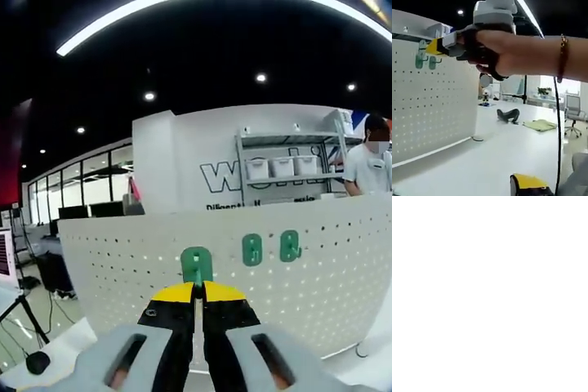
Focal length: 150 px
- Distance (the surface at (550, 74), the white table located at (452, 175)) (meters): 0.4
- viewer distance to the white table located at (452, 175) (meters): 0.4
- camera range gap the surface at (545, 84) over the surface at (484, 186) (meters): 5.1
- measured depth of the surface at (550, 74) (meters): 0.2
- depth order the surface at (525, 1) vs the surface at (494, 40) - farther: surface at (525, 1)
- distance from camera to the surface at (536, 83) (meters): 5.5
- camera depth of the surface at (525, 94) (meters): 2.3
